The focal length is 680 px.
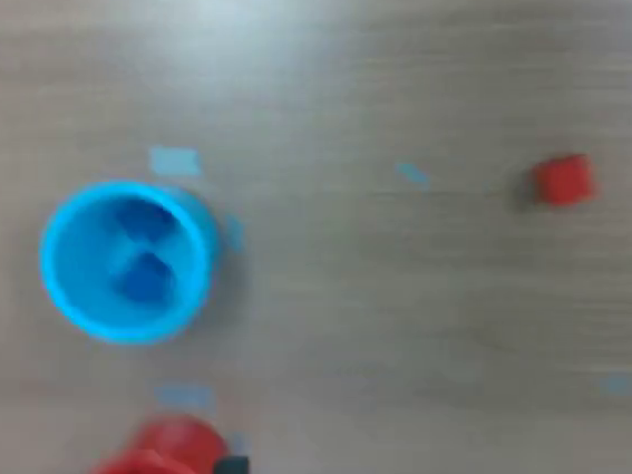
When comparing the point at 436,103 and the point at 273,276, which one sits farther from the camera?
the point at 273,276

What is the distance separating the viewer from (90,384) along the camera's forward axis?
1.649ft

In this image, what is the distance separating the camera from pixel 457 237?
460 millimetres

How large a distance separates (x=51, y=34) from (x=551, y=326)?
0.39 metres

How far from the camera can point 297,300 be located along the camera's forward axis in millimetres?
478

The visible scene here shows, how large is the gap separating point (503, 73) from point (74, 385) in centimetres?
37.1

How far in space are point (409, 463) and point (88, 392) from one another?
242 millimetres

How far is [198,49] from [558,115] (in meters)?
0.23

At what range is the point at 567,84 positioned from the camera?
0.43 metres

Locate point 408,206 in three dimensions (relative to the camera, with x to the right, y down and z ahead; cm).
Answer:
(6.2, -2.0, 45.7)

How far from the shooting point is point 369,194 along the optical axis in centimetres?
45.7

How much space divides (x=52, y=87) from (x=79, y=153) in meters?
0.05

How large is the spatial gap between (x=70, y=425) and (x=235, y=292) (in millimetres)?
166

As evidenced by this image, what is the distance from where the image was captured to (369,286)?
47.2cm

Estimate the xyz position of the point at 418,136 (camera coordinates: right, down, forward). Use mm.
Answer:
(67, -66, 446)

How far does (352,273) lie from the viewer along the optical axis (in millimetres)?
471

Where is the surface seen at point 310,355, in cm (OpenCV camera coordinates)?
(-0.4, 8.5, 48.7)

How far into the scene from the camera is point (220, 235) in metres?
0.47

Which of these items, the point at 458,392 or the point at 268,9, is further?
the point at 458,392

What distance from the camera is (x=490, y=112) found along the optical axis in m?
0.44

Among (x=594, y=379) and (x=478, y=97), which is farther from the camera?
(x=594, y=379)
